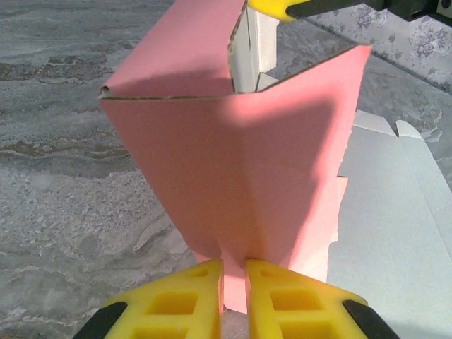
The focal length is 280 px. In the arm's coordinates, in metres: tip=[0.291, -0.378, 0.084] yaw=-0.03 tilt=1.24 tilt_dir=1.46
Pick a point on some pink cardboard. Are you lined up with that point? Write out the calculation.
Pink cardboard: at (241, 167)
Going straight down, the gripper lands at: (233, 274)
Error right in the image ≈ -0.010 m, ignoring height (the point only appears right of the landing spot because of the viewpoint)
Error up in the image ≈ 0.002 m
Image right, in the arm's axes = (cos(yaw), sin(yaw)) = (cos(-0.03), sin(-0.03)) = (1.000, -0.030)
Image up, in the arm's axes = (-sin(yaw), cos(yaw)) = (0.030, 1.000)
Move = error right × image right + error up × image up = -0.010 × (1.000, -0.030) + 0.002 × (0.030, 1.000) = (-0.010, 0.002) m
New position = tip + move = (0.291, -0.378) + (-0.010, 0.002) = (0.281, -0.376) m
Distance to move = √((-0.010)² + 0.002²) = 0.010 m
Lined up (within 0.02 m)? 0.010 < 0.02, so yes
